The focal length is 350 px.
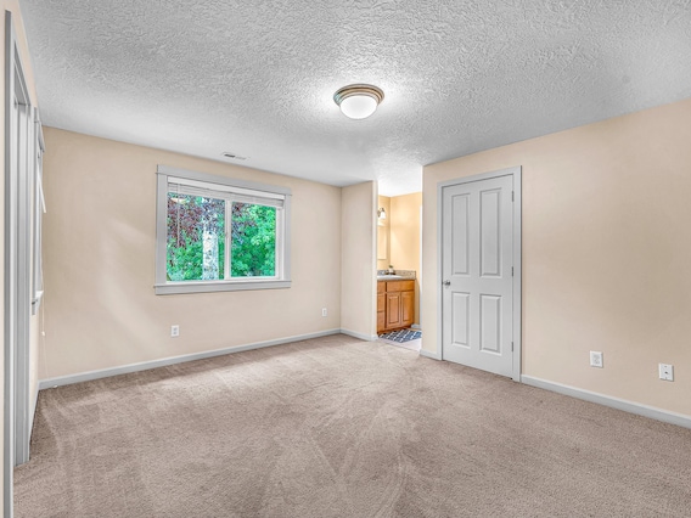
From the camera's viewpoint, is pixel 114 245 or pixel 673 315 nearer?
pixel 673 315

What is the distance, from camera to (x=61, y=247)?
309cm

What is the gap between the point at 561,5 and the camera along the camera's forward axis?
5.55 feet

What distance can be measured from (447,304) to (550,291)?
1101mm

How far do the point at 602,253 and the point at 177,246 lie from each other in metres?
4.16

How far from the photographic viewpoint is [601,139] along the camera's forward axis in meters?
3.05

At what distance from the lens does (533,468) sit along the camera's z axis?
2058 mm

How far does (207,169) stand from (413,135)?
2390 mm

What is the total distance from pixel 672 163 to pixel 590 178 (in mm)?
504

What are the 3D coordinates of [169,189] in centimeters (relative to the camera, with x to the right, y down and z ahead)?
(-197, -78, 383)

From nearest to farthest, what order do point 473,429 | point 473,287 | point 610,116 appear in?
1. point 473,429
2. point 610,116
3. point 473,287

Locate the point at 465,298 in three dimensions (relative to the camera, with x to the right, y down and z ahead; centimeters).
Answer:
(132, 44, 398)

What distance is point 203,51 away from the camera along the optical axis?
1991 mm

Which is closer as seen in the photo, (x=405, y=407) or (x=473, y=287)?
(x=405, y=407)

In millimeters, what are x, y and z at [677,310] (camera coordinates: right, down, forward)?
(2405, 377, 2675)

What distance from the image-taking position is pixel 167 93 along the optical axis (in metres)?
2.46

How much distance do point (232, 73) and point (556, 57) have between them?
1.96 meters

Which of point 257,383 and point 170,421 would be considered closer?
point 170,421

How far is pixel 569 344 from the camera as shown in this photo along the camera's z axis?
3.21 metres

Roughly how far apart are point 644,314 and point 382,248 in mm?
4190

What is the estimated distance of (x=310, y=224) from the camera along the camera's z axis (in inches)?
203

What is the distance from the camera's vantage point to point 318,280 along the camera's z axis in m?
5.27

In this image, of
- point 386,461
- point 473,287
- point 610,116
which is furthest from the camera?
point 473,287
